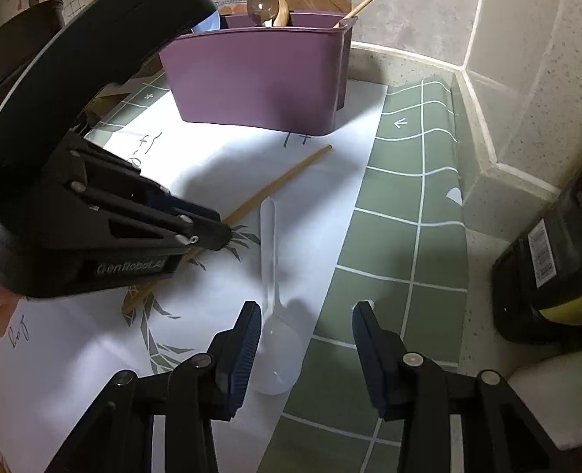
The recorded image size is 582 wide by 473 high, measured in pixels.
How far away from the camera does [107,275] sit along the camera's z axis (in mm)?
72

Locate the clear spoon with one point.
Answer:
(274, 335)

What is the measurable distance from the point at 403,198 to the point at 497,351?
0.421ft

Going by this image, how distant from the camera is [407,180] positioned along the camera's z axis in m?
0.196

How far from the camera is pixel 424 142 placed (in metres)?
0.205

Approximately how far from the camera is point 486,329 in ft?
0.432

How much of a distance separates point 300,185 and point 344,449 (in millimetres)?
177

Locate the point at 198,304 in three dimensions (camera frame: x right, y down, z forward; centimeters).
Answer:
(-5.7, 4.2, 15.6)

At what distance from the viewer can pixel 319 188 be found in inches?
7.92

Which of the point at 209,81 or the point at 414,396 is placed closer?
the point at 414,396

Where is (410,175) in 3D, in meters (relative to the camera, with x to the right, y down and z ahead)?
(0.095, -0.049, 0.196)

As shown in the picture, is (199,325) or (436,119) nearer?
(199,325)

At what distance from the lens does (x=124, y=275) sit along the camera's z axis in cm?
8.1

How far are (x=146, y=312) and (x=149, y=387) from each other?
104mm

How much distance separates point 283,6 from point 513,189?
25.6cm

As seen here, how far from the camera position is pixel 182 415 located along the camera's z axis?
0.168ft

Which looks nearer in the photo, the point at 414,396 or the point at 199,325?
the point at 414,396

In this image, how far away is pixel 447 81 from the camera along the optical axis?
0.799ft
